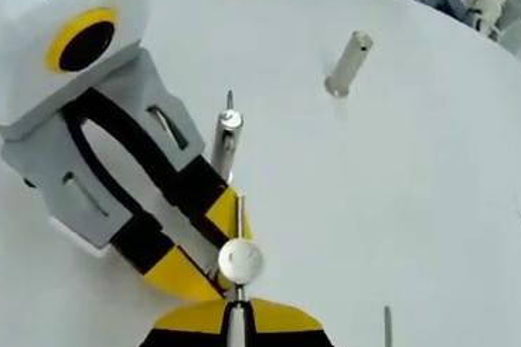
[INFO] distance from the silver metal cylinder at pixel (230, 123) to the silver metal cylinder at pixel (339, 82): 6.1 in
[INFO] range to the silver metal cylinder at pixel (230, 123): 5.9 in
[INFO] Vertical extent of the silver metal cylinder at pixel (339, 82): 2.5 in
